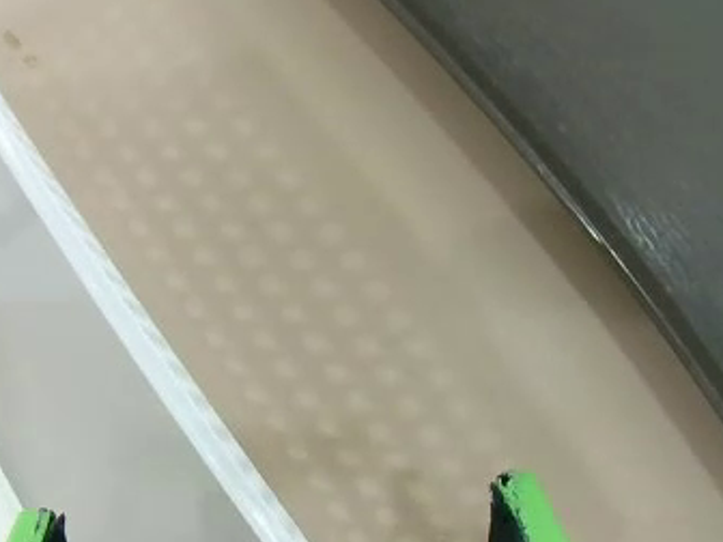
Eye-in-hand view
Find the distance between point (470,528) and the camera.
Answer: I'd say 249 mm.
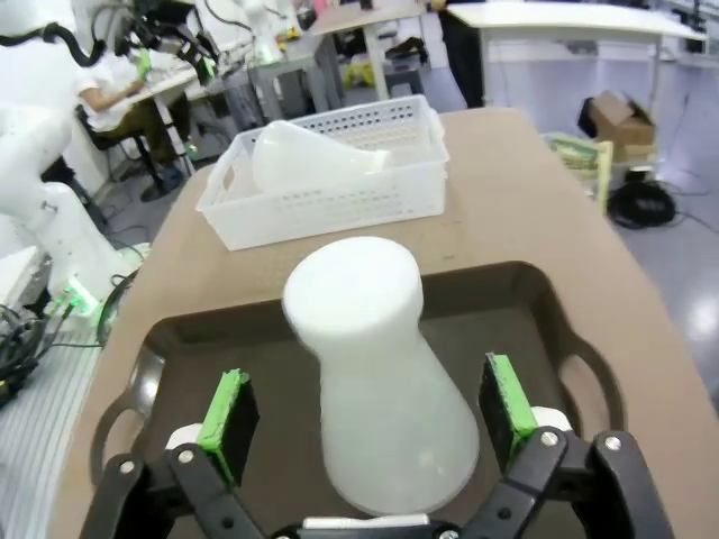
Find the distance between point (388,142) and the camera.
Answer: I'd say 583 mm.
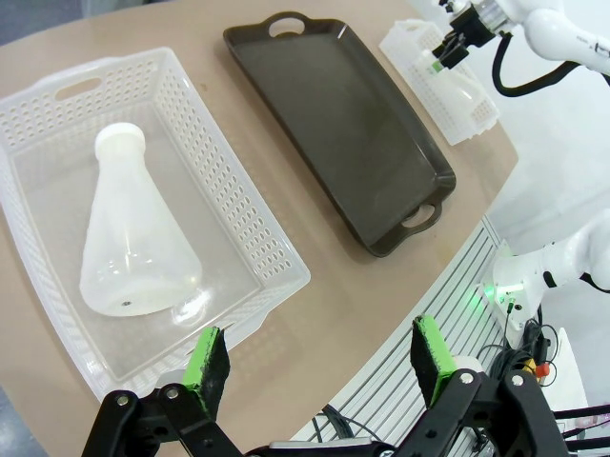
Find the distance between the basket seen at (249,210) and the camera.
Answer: I'd say 324 mm.
